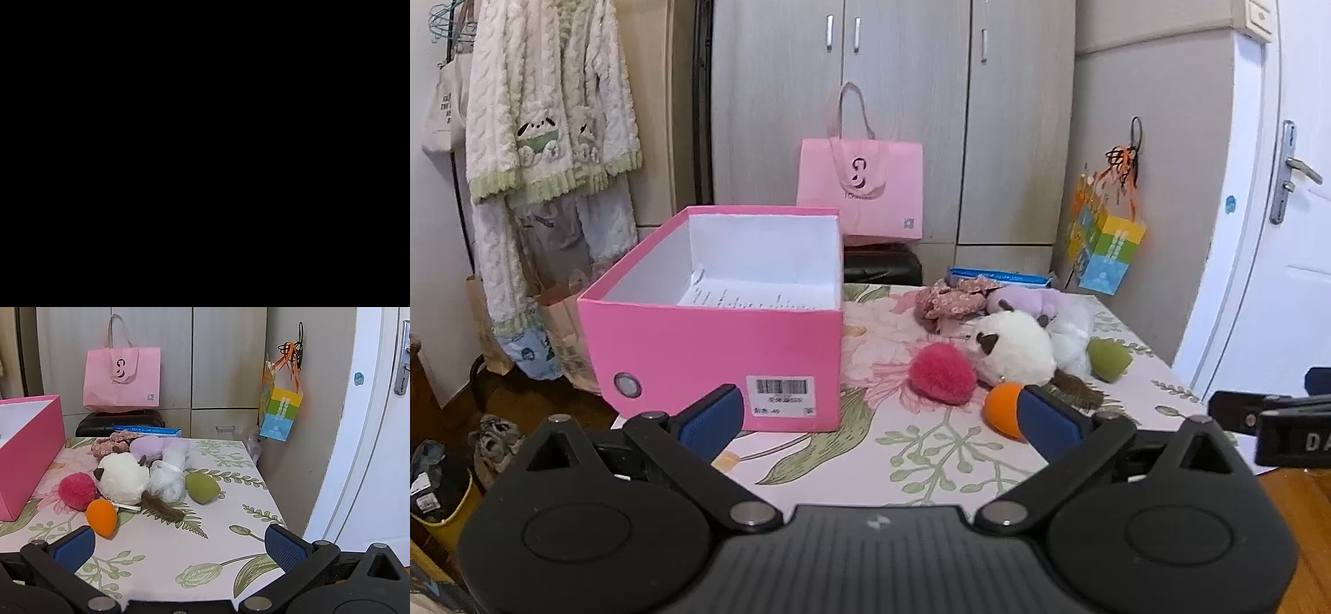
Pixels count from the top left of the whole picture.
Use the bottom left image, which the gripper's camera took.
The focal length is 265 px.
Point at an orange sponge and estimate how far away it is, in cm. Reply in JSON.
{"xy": [101, 517], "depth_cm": 31.6}
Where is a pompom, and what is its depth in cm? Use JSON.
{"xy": [78, 490], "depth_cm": 35.3}
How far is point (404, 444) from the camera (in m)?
0.599
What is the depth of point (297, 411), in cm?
85.9
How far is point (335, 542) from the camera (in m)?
0.816
